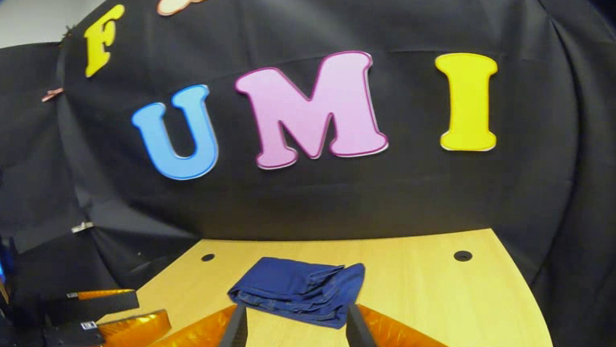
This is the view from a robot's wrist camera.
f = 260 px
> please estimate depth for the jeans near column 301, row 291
22.4 inches
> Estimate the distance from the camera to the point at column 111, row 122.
29.2 inches
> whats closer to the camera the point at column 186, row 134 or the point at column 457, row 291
The point at column 457, row 291
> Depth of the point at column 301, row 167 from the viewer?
29.1 inches
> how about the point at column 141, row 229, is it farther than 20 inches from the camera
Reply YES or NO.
YES
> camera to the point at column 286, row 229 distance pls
32.9 inches
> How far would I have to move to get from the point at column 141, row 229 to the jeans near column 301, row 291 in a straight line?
30.3 inches
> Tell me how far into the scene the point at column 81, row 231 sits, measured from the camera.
31.8 inches
